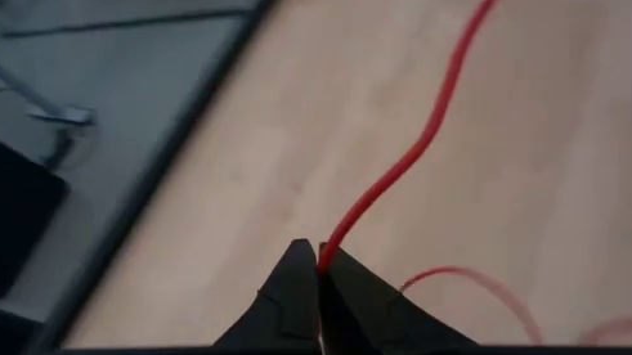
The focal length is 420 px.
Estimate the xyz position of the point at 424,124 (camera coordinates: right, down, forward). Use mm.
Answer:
(85, -42, 339)

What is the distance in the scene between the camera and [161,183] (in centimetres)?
43.0

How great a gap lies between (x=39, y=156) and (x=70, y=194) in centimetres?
51.8

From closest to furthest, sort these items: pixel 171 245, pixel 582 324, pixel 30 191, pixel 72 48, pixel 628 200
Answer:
1. pixel 582 324
2. pixel 628 200
3. pixel 171 245
4. pixel 30 191
5. pixel 72 48

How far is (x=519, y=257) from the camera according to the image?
258mm

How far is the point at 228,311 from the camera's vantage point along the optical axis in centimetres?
31.6

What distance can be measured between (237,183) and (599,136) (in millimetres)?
277

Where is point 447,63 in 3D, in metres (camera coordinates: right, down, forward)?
(0.110, -0.096, 0.363)

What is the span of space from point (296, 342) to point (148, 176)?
1.328 feet

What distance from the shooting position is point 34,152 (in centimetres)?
228.0

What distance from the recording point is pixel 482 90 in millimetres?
334

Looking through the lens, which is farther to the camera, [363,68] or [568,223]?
[363,68]

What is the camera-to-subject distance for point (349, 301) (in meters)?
0.074

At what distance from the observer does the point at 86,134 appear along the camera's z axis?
7.128ft

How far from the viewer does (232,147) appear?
1.370ft

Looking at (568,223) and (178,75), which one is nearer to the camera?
(568,223)

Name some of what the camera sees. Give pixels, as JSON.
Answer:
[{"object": "thin red wire", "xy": [411, 158]}]

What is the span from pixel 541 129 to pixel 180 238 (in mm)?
305
